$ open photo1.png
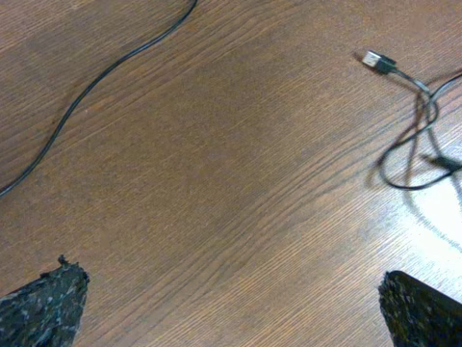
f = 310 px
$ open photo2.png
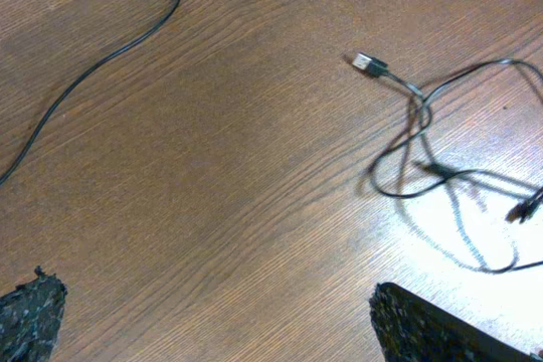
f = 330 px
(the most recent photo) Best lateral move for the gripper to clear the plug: left.
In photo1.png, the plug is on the right.
